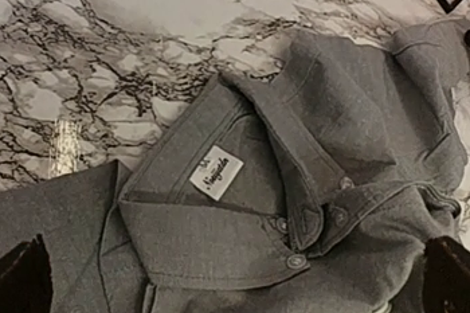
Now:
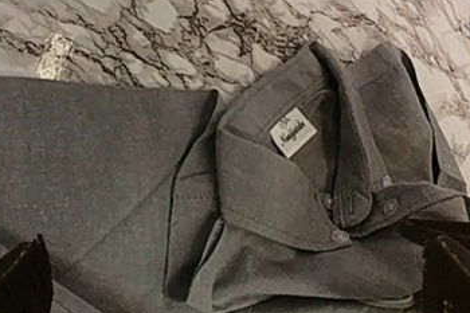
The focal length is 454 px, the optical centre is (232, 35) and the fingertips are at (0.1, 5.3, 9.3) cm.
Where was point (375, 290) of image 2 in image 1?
[339, 312]
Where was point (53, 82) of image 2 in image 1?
out of view
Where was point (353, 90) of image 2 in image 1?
[278, 104]
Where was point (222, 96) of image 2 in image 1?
[125, 163]
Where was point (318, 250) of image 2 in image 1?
[272, 283]
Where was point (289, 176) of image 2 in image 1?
[211, 223]
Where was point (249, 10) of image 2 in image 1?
[138, 66]
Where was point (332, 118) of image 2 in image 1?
[264, 141]
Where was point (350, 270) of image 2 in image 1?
[304, 299]
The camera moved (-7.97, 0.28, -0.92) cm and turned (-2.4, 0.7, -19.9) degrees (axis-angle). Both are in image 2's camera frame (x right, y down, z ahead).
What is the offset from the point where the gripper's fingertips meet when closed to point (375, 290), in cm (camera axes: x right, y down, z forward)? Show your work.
Match in image 1: (339, 312)
Lens distortion: too large to triangulate
Depth ≈ 21.9 cm
Right of the camera ≈ 8.1 cm
Down from the camera ≈ 14.4 cm
Offset = (right, down, depth) - fingertips = (8.1, 14.4, 21.9) - (0.1, 5.3, 9.3) = (8.0, 9.1, 12.6) cm
If I closed now, would that point be between the fingertips? no
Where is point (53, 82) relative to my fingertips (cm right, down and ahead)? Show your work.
Match in image 1: out of view, so can't triangulate
Depth ≈ 20.6 cm
Right of the camera ≈ -8.6 cm
Down from the camera ≈ 2.3 cm
Offset = (right, down, depth) - fingertips = (-8.6, 2.3, 20.6) - (0.1, 5.3, 9.3) = (-8.7, -3.0, 11.3) cm
If I closed now, would that point be between the fingertips? no
